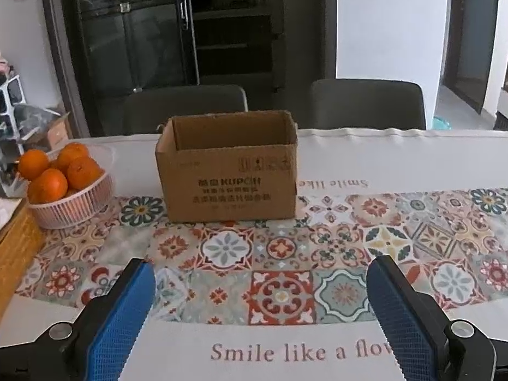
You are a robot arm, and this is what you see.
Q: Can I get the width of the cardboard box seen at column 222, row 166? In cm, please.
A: 22.3 centimetres
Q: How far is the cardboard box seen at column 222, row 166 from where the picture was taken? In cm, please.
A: 53.5 centimetres
